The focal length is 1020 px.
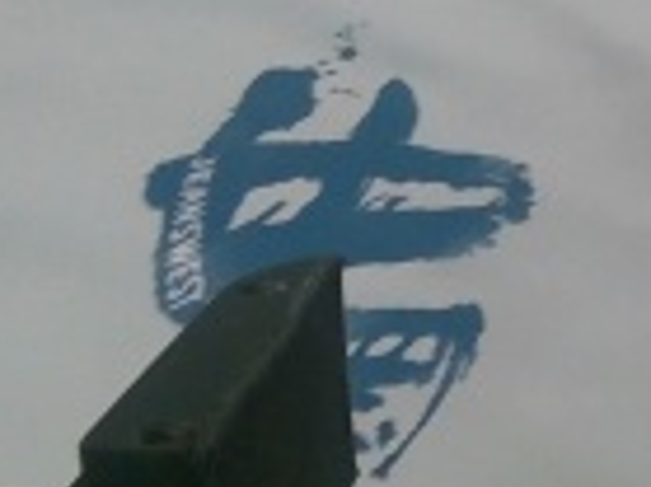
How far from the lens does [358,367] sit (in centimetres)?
14.6

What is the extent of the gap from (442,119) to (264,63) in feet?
0.119

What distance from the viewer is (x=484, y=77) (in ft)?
0.559

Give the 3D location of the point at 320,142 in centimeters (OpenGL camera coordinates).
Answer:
(0.0, 1.6, -17.2)

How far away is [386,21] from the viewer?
18.4cm

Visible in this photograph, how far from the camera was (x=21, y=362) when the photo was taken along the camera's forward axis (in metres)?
0.163

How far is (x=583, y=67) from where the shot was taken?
0.543 feet

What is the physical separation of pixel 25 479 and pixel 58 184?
0.053 metres

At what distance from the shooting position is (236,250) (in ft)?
0.537

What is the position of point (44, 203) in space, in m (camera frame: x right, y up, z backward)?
(-0.043, 0.006, -0.180)

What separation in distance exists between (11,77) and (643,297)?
0.401 ft

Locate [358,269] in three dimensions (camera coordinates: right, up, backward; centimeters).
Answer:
(0.5, -0.4, -15.6)

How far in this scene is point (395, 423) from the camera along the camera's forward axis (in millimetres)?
139

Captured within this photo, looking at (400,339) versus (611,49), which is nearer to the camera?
(400,339)

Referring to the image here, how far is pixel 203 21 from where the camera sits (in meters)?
0.197

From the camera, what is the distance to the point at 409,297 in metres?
0.150

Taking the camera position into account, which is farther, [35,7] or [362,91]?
[35,7]

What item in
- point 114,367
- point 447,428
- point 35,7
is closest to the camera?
point 447,428

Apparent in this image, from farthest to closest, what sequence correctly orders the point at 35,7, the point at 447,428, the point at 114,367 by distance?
the point at 35,7 > the point at 114,367 > the point at 447,428

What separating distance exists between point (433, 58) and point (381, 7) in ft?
0.057

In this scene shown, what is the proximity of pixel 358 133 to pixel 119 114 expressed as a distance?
4.3 centimetres
